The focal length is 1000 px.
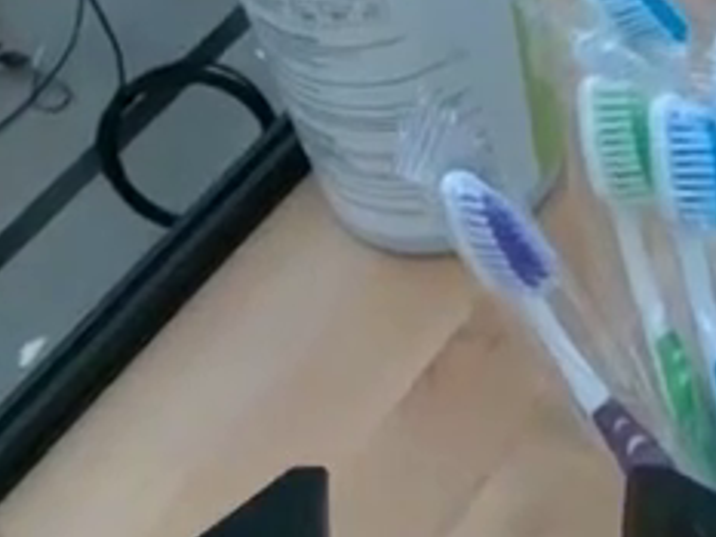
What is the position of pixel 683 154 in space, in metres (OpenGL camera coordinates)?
(0.070, 0.024, -0.214)

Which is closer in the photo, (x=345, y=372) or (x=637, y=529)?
(x=637, y=529)

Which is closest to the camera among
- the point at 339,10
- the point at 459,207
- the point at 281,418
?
the point at 459,207

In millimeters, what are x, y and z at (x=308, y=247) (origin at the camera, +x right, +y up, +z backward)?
(-21, 9, -434)

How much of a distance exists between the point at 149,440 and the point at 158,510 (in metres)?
0.032

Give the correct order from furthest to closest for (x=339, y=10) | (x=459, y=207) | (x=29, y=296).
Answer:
(x=29, y=296) > (x=339, y=10) > (x=459, y=207)

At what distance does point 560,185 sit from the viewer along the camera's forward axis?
418 millimetres

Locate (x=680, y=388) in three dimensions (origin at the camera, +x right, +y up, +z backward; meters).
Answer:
(0.080, -0.030, -0.243)

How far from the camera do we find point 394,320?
39.9 centimetres

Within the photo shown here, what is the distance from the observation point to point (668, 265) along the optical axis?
9.24 inches

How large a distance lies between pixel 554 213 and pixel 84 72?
174.8cm

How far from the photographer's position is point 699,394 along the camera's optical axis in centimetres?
24.0

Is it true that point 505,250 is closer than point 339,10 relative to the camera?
Yes

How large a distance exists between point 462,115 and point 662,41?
0.384ft

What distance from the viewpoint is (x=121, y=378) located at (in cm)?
41.9

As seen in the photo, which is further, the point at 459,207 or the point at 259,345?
the point at 259,345

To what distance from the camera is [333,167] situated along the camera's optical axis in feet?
1.270

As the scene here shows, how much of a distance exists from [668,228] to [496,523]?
0.146 metres

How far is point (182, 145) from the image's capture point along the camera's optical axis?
1.739 metres

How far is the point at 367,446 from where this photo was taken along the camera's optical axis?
36.8 centimetres

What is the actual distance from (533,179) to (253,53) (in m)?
1.561

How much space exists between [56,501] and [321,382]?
11.4 cm

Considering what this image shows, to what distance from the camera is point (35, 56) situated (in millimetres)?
2081
